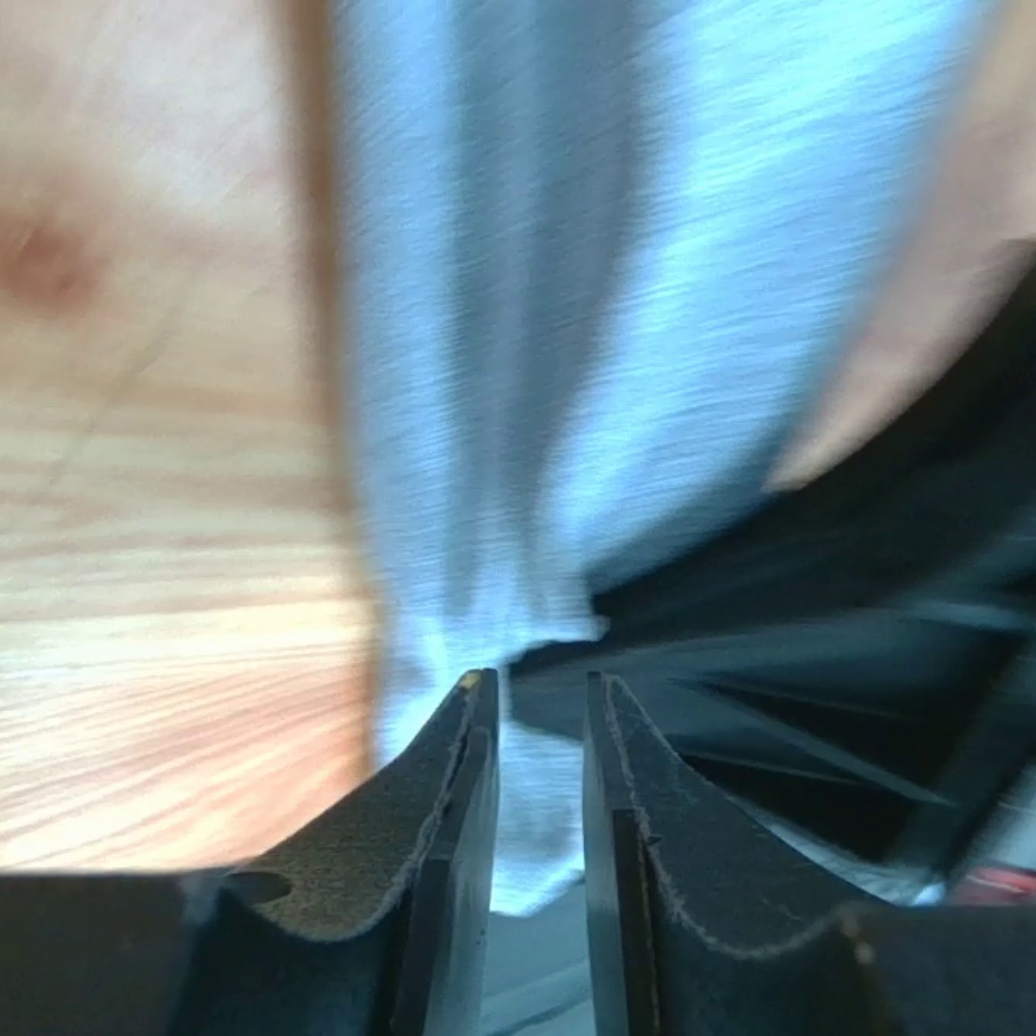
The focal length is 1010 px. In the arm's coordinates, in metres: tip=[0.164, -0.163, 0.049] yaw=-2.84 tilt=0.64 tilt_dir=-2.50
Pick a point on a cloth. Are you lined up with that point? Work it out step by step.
Cloth: at (632, 164)
Going straight down, the gripper lands at: (411, 557)
Gap right in the picture ≈ 0.041 m
Gap up in the picture ≈ 0.061 m
Picture right, in the arm's axes = (cos(yaw), sin(yaw)) = (cos(-2.84), sin(-2.84)) = (-0.955, -0.297)
Picture up, in the arm's axes = (-sin(yaw), cos(yaw)) = (0.297, -0.955)
Move = gap right * picture right + gap up * picture up = 0.041 * (-0.955, -0.297) + 0.061 * (0.297, -0.955) = (-0.021, -0.070) m
Goal = tip + move = (0.164, -0.163) + (-0.021, -0.070) = (0.143, -0.233) m
Length of the move = sqrt((-0.021)^2 + (-0.070)^2) = 0.073 m
Lined up (within 0.02 m)? 0.073 >= 0.02, so no
